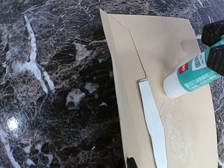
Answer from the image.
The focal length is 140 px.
<question>Sideways, where's the glue stick at pixel x=194, y=71 compared to the fingertips in cm? Roughly is fine.</question>
<answer>Close to 5 cm to the right.</answer>
<question>Sideways, where's the envelope at pixel x=161, y=40 compared to the fingertips in cm? Roughly is fine.</question>
<answer>Close to 3 cm to the right.</answer>
<question>i need the depth for the narrow white strip at pixel x=154, y=132
Measure in cm. Roughly is fine.</question>
<answer>Maybe 12 cm.</answer>
<question>How far must the end effector move forward until its tips are level with the glue stick at pixel x=194, y=71 in cm? Roughly is fine.</question>
<answer>Approximately 3 cm.</answer>
<question>How far in front of the tool tip does the envelope at pixel x=161, y=40 sit along the approach axis, ignoring sideways offset in cm? Roughly is fine.</question>
<answer>8 cm.</answer>
<question>For alignment with the envelope at pixel x=161, y=40, how much vertical motion in the tool frame does the gripper need in cm? Roughly is fine.</question>
<answer>A correction of 7 cm up.</answer>
